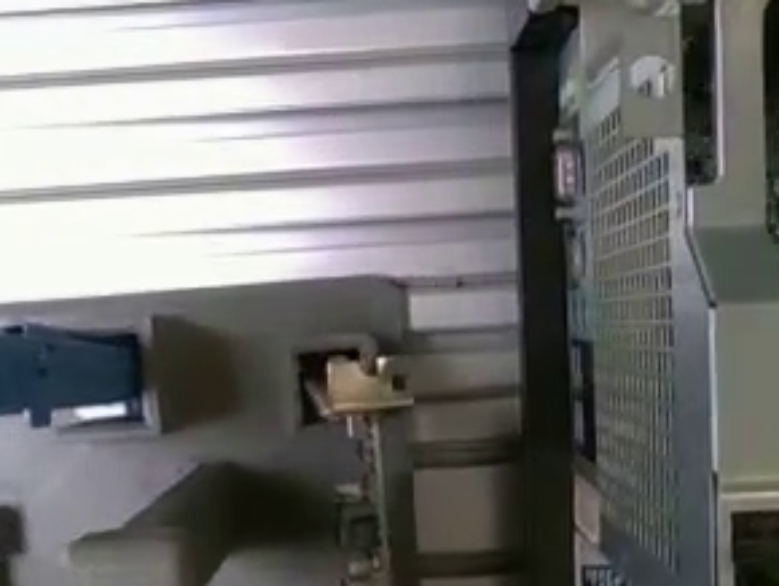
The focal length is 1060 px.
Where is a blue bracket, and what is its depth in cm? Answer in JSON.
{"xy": [33, 372], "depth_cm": 23.4}
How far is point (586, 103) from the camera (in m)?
0.30
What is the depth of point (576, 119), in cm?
31.9
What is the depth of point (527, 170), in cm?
34.4
